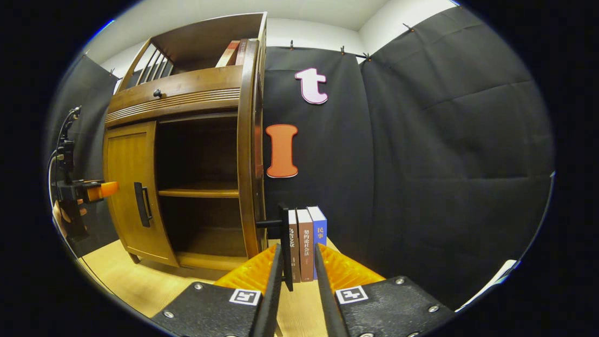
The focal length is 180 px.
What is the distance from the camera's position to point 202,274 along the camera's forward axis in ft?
1.53

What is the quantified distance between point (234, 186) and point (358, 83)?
104.1cm

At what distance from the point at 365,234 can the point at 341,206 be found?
11.43 inches

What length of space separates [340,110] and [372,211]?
726mm

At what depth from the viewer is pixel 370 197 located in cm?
97.1

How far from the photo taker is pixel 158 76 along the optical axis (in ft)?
1.90

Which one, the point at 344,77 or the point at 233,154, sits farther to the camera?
the point at 344,77

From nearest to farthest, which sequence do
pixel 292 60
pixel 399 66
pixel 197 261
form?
pixel 197 261, pixel 399 66, pixel 292 60

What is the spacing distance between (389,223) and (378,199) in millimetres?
185

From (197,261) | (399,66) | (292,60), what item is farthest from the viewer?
(292,60)

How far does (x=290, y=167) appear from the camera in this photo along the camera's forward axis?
0.90 m

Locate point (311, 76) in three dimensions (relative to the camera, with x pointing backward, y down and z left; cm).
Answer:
(-94.0, -65.4, -8.1)

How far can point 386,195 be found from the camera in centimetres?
89.8

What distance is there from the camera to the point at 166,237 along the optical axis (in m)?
0.37

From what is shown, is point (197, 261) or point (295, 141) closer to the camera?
point (197, 261)

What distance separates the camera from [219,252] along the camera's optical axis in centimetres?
53.4

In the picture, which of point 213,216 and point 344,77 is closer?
point 213,216

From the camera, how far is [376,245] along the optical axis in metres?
0.92

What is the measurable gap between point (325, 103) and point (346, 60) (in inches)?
19.67

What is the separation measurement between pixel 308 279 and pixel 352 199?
1.936 ft

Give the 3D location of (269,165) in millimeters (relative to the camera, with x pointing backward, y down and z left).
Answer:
(-890, -15, 157)

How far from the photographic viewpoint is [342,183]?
3.122 ft

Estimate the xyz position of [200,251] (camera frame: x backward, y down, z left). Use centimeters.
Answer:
(-51.3, 36.5, 37.3)
